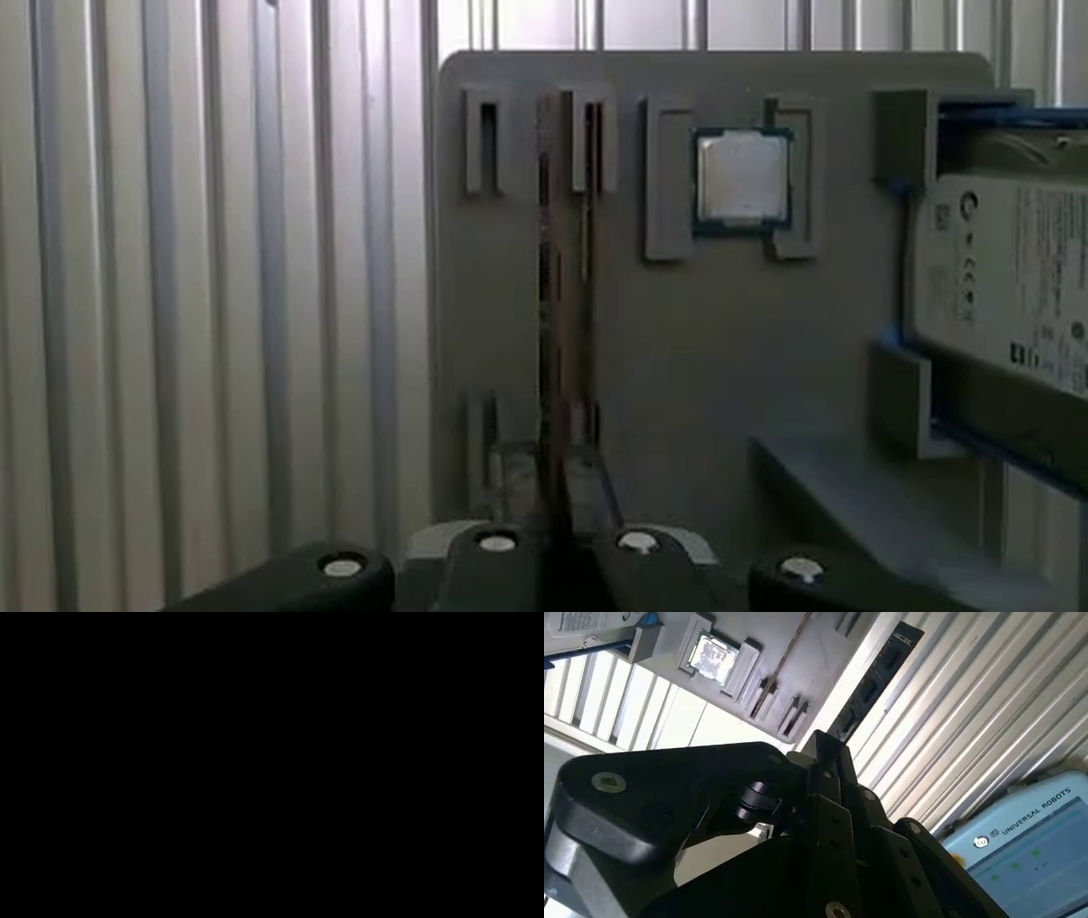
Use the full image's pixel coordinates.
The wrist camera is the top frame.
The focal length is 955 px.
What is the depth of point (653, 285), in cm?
34.5
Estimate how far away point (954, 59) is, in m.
0.350
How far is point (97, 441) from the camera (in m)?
0.345
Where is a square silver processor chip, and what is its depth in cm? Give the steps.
Position in the image: (742, 174)
Endpoints: (742, 131), (742, 227)
Span in the image = 227 - 131 = 96 px
True span ~ 3.4 cm
Depth = focal length * true span / span in the image = 955 * 3.4 / 96 = 33.8 cm
